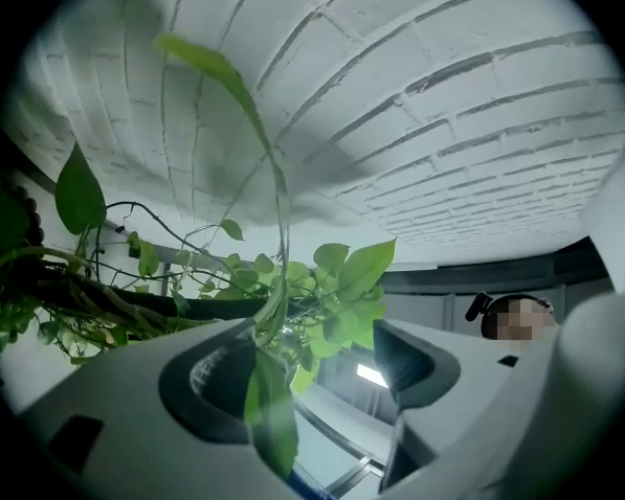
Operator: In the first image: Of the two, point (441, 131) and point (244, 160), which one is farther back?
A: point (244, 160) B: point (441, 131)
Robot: A
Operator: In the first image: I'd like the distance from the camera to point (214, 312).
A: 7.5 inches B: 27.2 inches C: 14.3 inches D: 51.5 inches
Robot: C
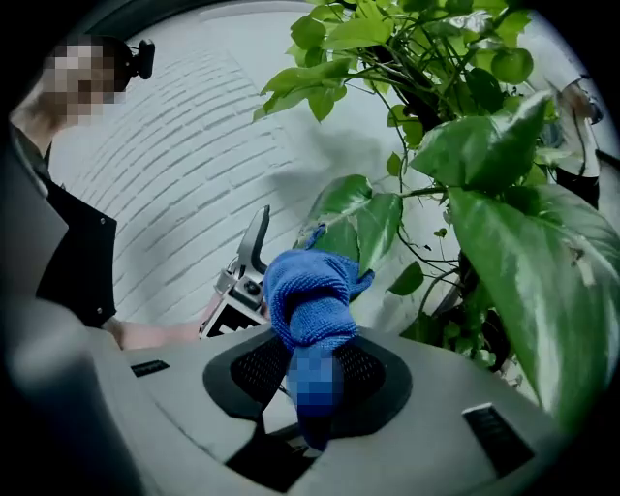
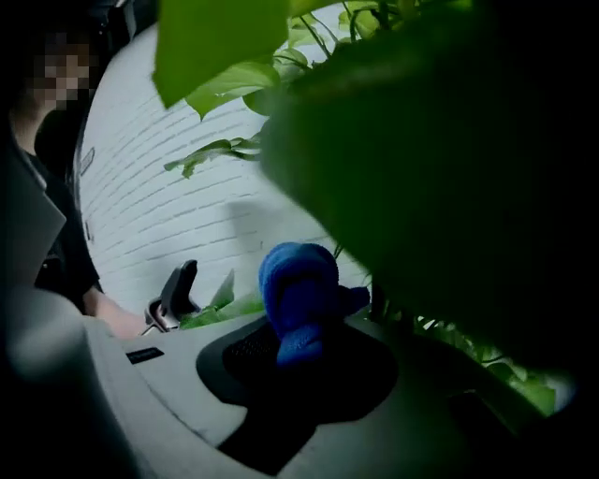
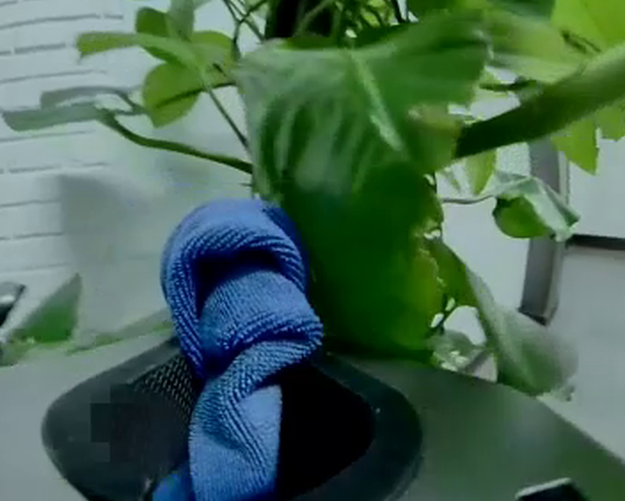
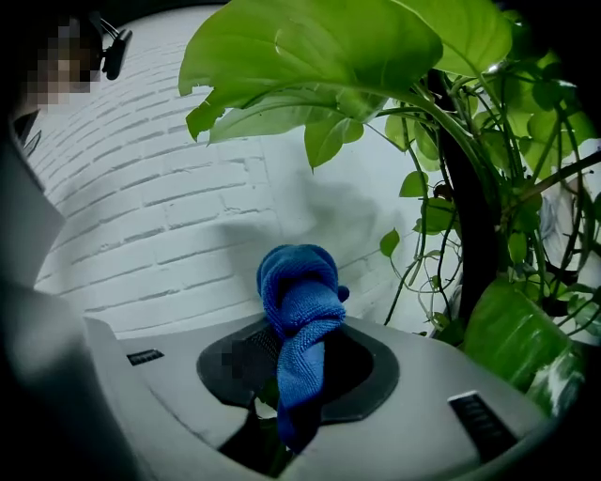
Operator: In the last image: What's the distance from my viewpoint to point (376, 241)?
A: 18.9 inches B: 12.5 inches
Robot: A
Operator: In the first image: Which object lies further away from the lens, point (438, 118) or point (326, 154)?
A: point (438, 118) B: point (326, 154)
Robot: B
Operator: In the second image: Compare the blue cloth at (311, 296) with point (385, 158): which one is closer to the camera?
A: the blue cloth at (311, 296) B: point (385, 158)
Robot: A
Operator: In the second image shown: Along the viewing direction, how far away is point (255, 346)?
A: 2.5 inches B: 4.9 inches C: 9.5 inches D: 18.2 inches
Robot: A
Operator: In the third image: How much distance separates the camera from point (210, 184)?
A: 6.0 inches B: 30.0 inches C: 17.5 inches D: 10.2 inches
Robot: C
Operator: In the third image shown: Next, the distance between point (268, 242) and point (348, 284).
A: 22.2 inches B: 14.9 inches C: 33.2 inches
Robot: B
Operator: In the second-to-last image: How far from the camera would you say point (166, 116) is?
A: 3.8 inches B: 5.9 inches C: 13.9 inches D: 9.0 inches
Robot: C
